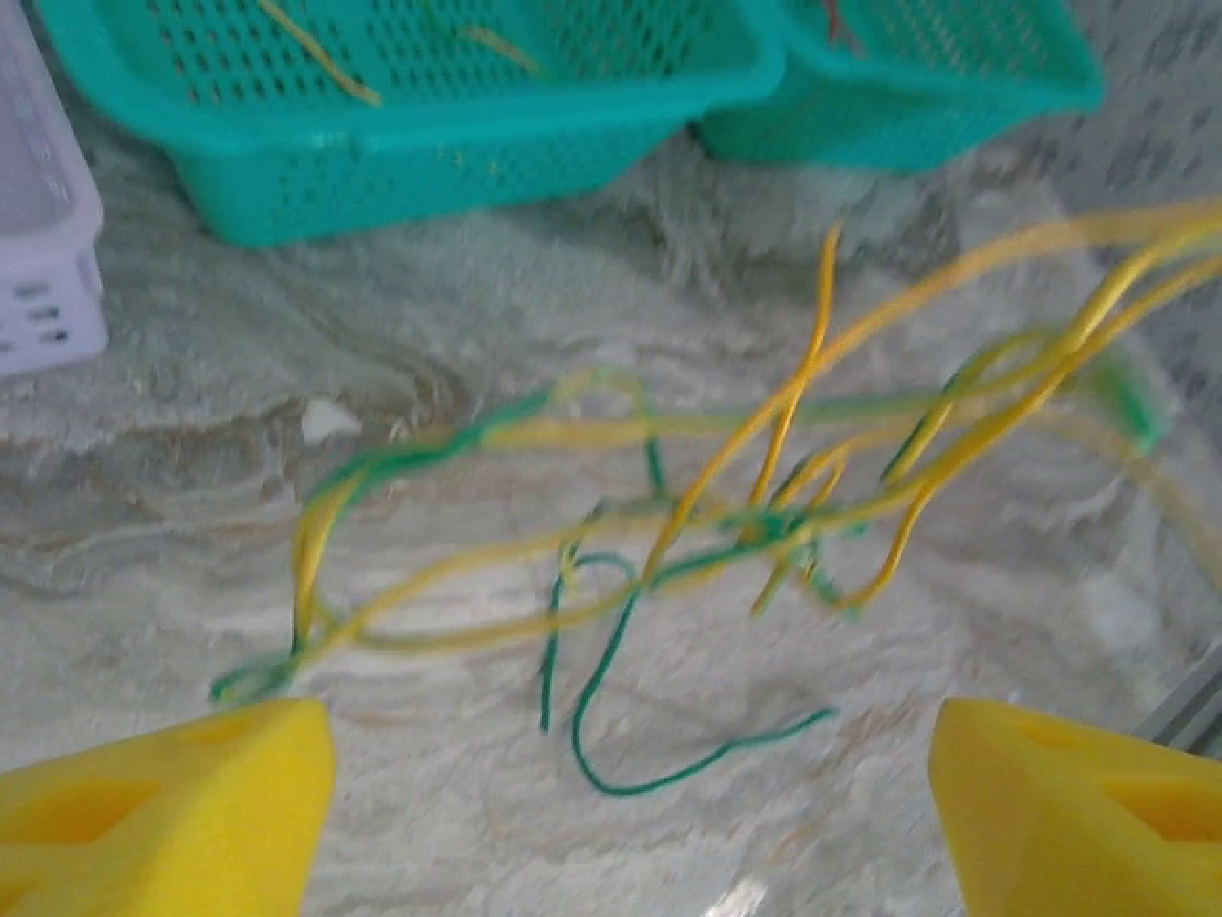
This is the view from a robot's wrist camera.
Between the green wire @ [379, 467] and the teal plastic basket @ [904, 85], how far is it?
roughly 29.7 cm
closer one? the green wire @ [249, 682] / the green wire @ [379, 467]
The green wire @ [249, 682], by the look of it.
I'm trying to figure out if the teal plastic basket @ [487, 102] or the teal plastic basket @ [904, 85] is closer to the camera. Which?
The teal plastic basket @ [487, 102] is nearer.
